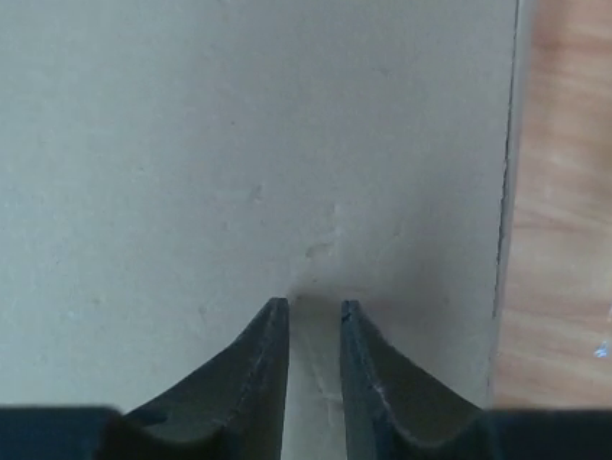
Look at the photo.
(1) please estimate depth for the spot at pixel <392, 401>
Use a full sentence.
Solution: The spot at pixel <392, 401> sits 8.2 cm from the camera.
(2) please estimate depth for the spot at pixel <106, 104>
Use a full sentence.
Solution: The spot at pixel <106, 104> sits 15.7 cm from the camera.
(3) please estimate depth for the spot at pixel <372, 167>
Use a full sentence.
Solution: The spot at pixel <372, 167> sits 15.0 cm from the camera.
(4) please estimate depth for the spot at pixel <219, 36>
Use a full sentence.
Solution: The spot at pixel <219, 36> sits 15.2 cm from the camera.
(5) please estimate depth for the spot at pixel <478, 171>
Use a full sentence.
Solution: The spot at pixel <478, 171> sits 14.8 cm from the camera.
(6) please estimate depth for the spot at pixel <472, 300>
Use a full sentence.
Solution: The spot at pixel <472, 300> sits 15.1 cm from the camera.
